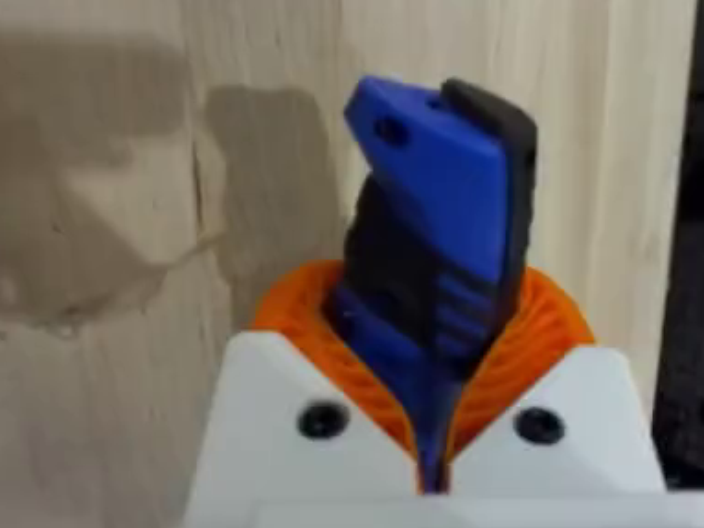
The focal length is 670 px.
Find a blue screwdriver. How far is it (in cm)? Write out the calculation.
Pixel: (431, 234)
Endpoints: (343, 276), (518, 293)
Size in pixels = sqrt((518 - 343)**2 + (293 - 276)**2) = 176 px
True size ~ 4.4 cm
Distance = focal length * true size / size in pixels = 670 * 4.4 / 176 = 16.8 cm
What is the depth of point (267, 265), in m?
0.251
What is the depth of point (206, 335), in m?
0.242
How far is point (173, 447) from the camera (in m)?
0.243
